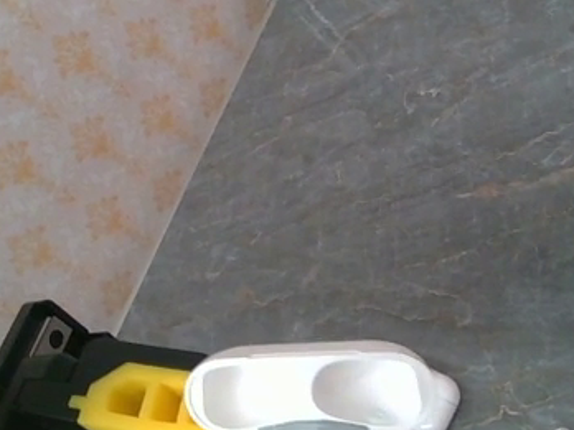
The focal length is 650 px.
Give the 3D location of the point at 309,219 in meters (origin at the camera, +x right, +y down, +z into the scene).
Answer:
(0.020, 0.005, 0.588)

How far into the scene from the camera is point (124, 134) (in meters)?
0.79

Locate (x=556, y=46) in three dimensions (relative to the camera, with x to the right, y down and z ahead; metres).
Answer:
(0.208, -0.130, 0.496)

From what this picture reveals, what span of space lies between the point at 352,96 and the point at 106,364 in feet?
1.61

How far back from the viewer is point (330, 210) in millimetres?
575

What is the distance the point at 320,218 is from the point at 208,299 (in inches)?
5.59

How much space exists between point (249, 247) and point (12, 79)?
1.045 feet

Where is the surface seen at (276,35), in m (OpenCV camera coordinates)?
(-0.013, -0.215, 0.784)

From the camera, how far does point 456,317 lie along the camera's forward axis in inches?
17.32

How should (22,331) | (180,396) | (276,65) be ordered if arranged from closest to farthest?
1. (180,396)
2. (22,331)
3. (276,65)

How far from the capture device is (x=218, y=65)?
34.33 inches

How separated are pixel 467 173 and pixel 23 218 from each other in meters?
0.48

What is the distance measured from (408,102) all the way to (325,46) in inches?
6.49

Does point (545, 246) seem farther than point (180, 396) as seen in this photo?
Yes

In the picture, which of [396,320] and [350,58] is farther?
[350,58]

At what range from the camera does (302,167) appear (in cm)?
62.9

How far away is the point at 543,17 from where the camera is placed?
0.52 m

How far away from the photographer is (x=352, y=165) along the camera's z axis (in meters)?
0.58

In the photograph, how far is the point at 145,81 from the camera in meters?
0.80

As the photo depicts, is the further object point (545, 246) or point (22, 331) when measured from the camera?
point (545, 246)

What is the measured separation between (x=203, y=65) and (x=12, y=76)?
0.815ft

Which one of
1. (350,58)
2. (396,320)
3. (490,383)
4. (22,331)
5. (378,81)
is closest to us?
(22,331)

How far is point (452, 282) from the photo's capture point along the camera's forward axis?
45.5 cm
